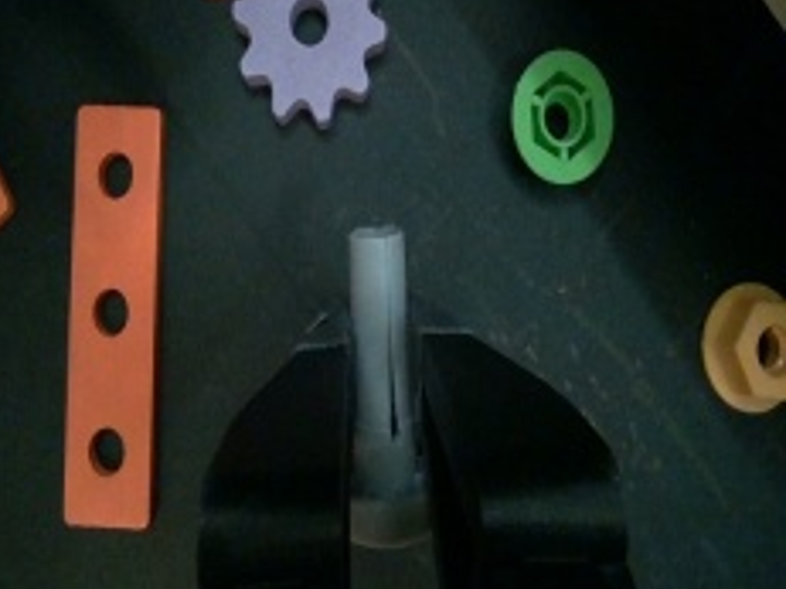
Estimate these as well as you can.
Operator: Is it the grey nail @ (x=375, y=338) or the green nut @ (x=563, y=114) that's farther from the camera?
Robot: The green nut.
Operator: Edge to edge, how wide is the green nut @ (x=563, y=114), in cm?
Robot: 4 centimeters.
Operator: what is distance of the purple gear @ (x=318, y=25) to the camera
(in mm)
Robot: 205 millimeters.
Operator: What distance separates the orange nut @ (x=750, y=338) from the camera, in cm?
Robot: 18 centimeters.
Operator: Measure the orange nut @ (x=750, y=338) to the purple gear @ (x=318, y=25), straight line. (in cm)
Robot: 17 centimeters.
